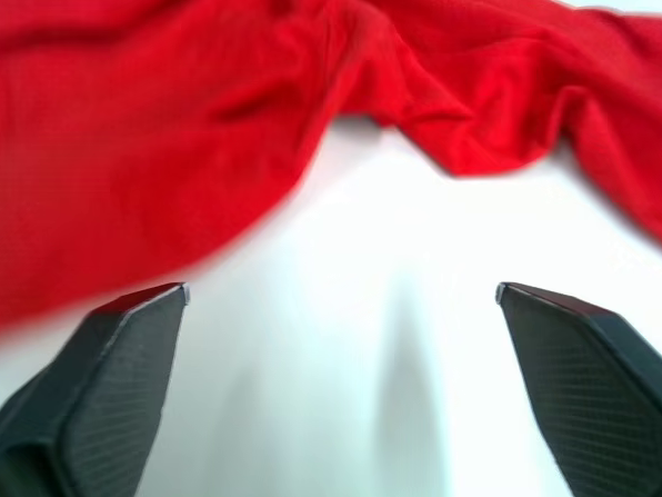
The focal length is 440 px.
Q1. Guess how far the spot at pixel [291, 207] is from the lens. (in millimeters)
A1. 168 millimeters

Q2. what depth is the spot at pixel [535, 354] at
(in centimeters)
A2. 8.5 centimeters

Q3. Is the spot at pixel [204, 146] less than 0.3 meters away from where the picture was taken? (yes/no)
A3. yes

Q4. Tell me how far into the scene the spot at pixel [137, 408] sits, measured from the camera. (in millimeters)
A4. 71 millimeters

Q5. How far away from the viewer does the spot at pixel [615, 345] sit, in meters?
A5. 0.066 meters

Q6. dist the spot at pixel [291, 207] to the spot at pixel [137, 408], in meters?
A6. 0.107 meters

